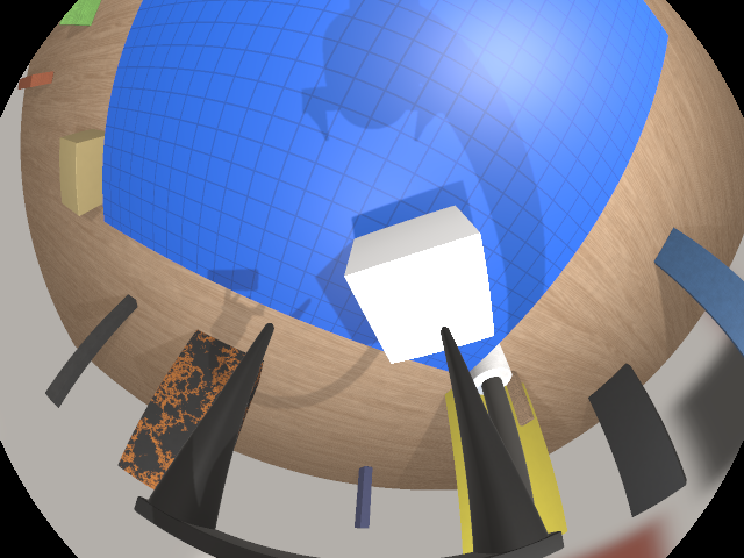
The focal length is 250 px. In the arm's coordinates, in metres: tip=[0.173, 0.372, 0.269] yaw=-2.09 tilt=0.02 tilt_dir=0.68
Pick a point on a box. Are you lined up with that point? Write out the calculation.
Box: pixel (422, 284)
Where the gripper would land: (373, 204)
Gap right in the picture ≈ 0.049 m
Gap up in the picture ≈ -0.050 m
Picture right, in the arm's axes = (cos(yaw), sin(yaw)) = (cos(-2.09), sin(-2.09)) = (-0.496, -0.868)
Picture up, in the arm's axes = (-sin(yaw), cos(yaw)) = (0.868, -0.496)
Move = gap right * picture right + gap up * picture up = 0.049 * (-0.496, -0.868) + (-0.050) * (0.868, -0.496) = (-0.068, -0.018) m
Goal = tip + move = (0.173, 0.372) + (-0.068, -0.018) = (0.105, 0.354) m
Distance to move = sqrt((-0.068)^2 + (-0.018)^2) = 0.070 m
Lined up (within 0.02 m)? 0.070 >= 0.02, so no
